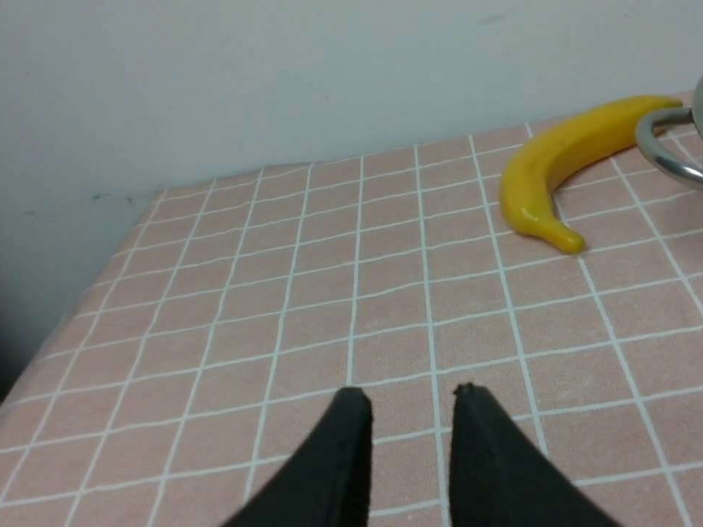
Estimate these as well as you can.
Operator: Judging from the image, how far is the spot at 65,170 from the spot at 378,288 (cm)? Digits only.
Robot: 31.3
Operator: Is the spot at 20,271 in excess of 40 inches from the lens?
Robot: no
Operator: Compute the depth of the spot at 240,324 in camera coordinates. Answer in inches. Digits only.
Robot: 15.8
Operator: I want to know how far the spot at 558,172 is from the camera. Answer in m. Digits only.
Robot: 0.429
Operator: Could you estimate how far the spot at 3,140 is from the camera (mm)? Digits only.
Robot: 549
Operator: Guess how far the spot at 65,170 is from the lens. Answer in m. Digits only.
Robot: 0.564
